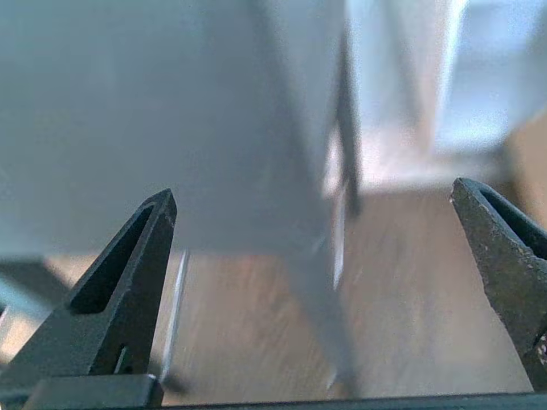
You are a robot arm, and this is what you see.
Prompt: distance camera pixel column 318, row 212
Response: Pixel column 318, row 212 is at a depth of 21.8 cm.

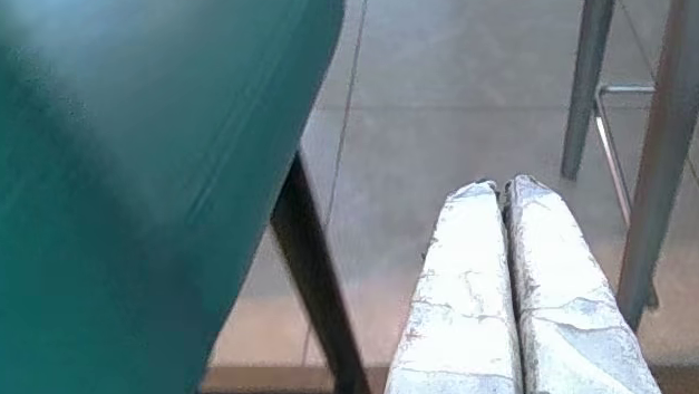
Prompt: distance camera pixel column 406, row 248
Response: Pixel column 406, row 248 is at a depth of 108.5 cm.

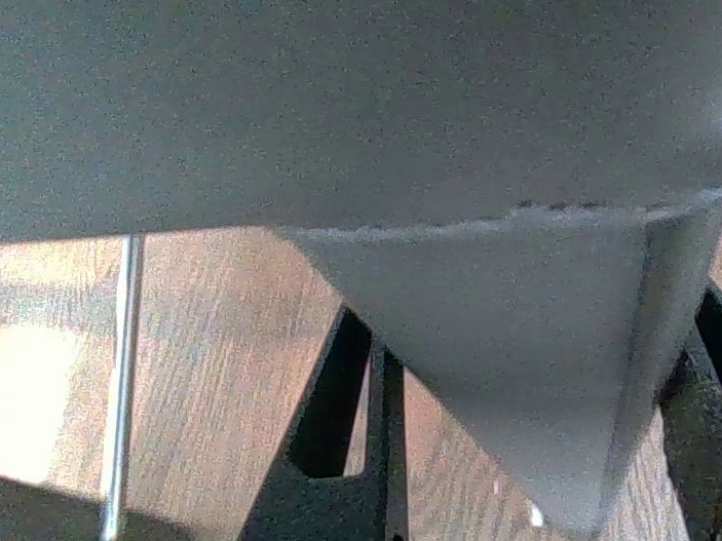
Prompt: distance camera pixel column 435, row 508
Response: Pixel column 435, row 508 is at a depth of 53.7 cm.

